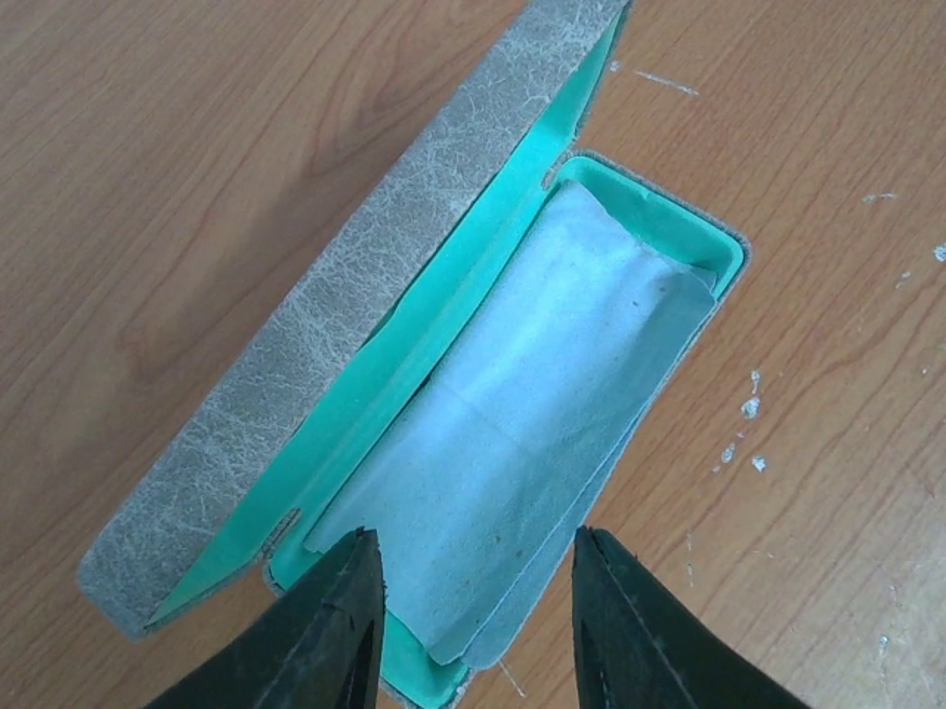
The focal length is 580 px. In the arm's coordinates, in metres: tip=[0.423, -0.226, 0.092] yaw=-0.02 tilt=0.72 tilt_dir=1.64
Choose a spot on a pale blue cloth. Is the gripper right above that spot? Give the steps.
Pale blue cloth: at (532, 445)
Where the gripper would land: (495, 552)
Offset right in the picture ≈ 0.010 m
Offset up in the picture ≈ 0.030 m
Picture right, in the arm's axes = (cos(yaw), sin(yaw)) = (cos(-0.02), sin(-0.02)) = (1.000, -0.020)
Picture up, in the arm's axes = (-sin(yaw), cos(yaw)) = (0.020, 1.000)
Move = offset right * picture right + offset up * picture up = 0.010 * (1.000, -0.020) + 0.030 * (0.020, 1.000) = (0.011, 0.030) m
New position = tip + move = (0.423, -0.226) + (0.011, 0.030) = (0.434, -0.196) m
Length of the move = sqrt(0.011^2 + 0.030^2) = 0.032 m
Lined up (within 0.02 m)? 0.032 >= 0.02, so no
